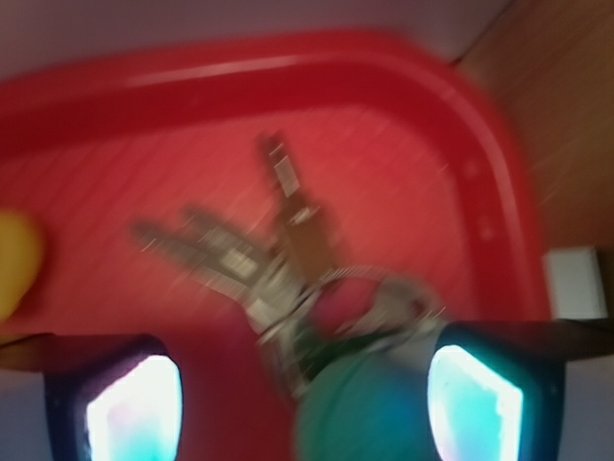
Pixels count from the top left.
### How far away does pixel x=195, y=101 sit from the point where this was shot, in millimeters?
105mm

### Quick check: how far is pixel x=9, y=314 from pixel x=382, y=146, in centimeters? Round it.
13cm

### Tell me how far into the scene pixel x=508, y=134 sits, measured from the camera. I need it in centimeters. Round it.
11cm

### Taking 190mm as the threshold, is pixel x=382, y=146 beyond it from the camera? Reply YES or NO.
NO

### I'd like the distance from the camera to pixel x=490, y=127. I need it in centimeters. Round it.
11cm

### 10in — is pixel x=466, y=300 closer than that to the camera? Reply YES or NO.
YES

